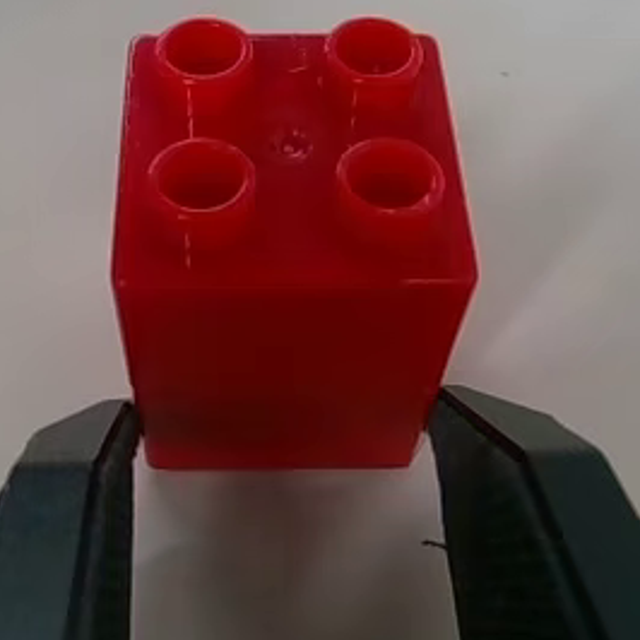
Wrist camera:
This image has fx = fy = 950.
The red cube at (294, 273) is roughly 30 millimeters across.
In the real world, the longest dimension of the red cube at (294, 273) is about 48 millimeters.
